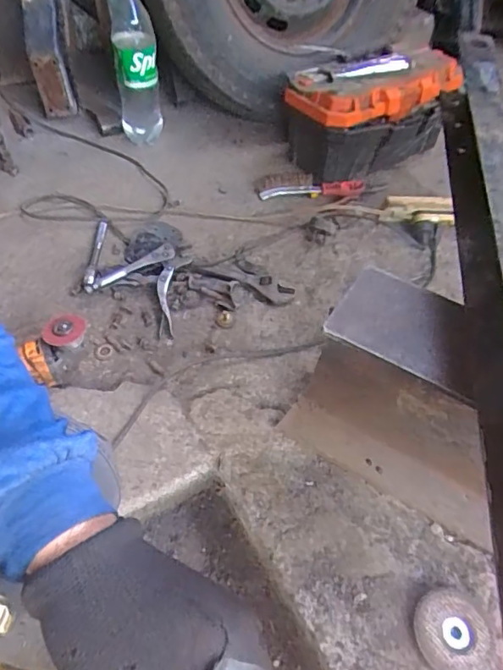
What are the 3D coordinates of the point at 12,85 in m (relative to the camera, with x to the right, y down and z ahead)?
(-0.571, -0.597, 1.210)

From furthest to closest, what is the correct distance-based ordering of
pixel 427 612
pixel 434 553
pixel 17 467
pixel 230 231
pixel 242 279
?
pixel 230 231, pixel 242 279, pixel 434 553, pixel 427 612, pixel 17 467

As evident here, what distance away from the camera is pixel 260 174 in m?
1.196

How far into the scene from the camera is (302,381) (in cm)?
81.5

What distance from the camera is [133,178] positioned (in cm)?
111.6

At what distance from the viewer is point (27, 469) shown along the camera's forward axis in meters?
0.255

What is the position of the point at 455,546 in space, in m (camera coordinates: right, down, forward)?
(0.262, 0.272, 0.652)

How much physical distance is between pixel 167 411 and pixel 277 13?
0.911 metres

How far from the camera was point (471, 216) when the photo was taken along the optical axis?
0.629 m

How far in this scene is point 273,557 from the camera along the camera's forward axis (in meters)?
0.630

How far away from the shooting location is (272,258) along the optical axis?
1.001m

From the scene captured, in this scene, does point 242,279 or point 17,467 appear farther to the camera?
point 242,279

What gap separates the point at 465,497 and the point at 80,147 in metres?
1.077

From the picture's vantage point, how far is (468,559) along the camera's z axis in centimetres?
64.1

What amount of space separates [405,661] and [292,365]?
1.397ft

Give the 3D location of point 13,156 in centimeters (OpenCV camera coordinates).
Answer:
(-53.7, -40.2, 114.2)

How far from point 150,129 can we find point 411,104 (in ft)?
2.003

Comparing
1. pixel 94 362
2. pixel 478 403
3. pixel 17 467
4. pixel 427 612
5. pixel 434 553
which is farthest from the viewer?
pixel 94 362

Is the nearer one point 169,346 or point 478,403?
point 478,403

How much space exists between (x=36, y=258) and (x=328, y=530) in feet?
2.375

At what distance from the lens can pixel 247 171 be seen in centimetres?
119.3

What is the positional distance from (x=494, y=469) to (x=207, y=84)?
101.8 cm
